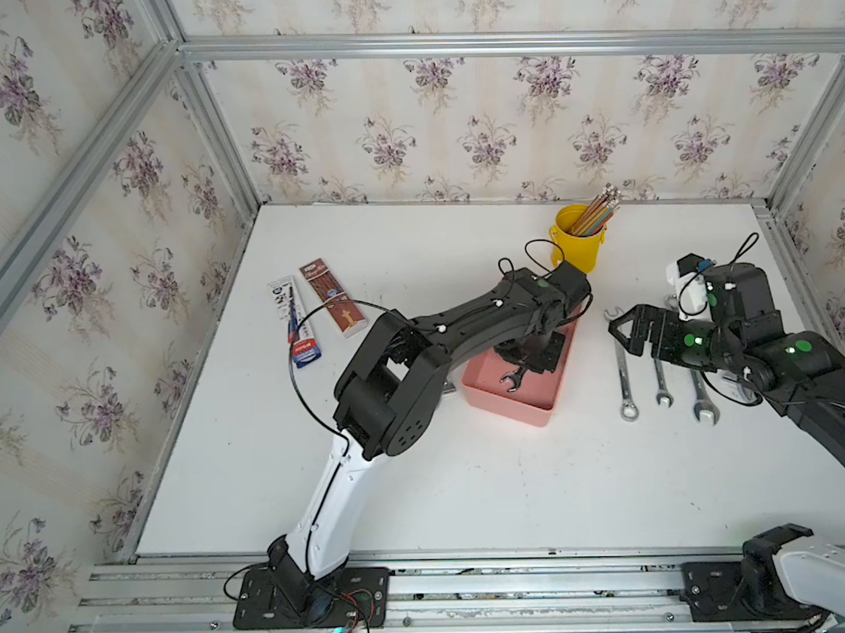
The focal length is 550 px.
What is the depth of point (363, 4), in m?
0.937
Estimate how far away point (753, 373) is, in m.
0.563
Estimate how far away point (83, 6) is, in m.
0.767
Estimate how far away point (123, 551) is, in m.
0.820
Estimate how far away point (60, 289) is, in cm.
73.1
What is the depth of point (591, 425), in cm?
91.8
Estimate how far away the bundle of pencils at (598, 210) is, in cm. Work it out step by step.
Endpoints: (582, 236), (614, 185)
True size ≈ 11.3 cm
Size in pixels = √((614 − 582)² + (236 − 185)²) = 60 px
Depth = focal length × true size ÷ size in pixels = 550 × 11.3 ÷ 60 = 103.6 cm
